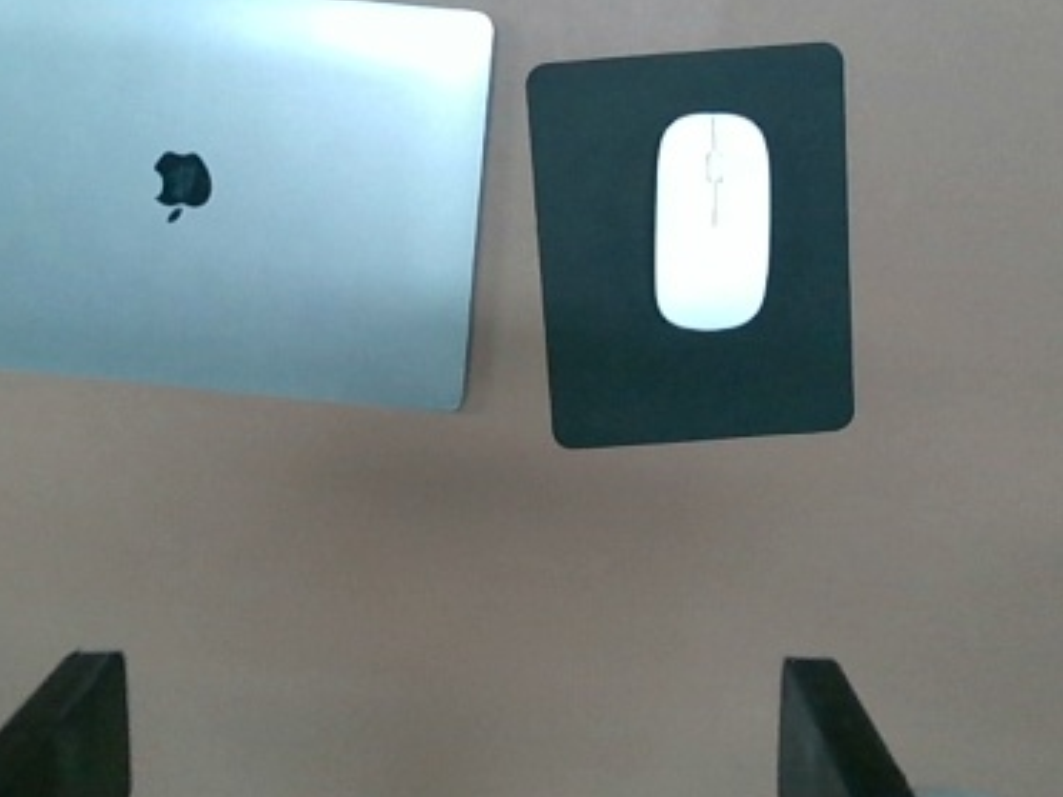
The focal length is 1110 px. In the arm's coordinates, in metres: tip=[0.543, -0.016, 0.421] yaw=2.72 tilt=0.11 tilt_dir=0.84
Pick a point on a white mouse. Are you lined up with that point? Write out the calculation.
White mouse: at (710, 152)
Going straight down, the gripper lands at: (532, 228)
Offset right in the image ≈ 0.092 m
Offset up in the image ≈ 0.038 m
Image right, in the arm's axes = (cos(yaw), sin(yaw)) = (cos(2.72), sin(2.72)) = (-0.912, 0.409)
Image up, in the arm's axes = (-sin(yaw), cos(yaw)) = (-0.409, -0.912)
Move = offset right * image right + offset up * image up = 0.092 * (-0.912, 0.409) + 0.038 * (-0.409, -0.912) = (-0.099, 0.003) m
New position = tip + move = (0.543, -0.016) + (-0.099, 0.003) = (0.444, -0.013) m
Length of the move = sqrt((-0.099)^2 + 0.003^2) = 0.099 m
Lined up (within 0.02 m)? 0.099 >= 0.02, so no
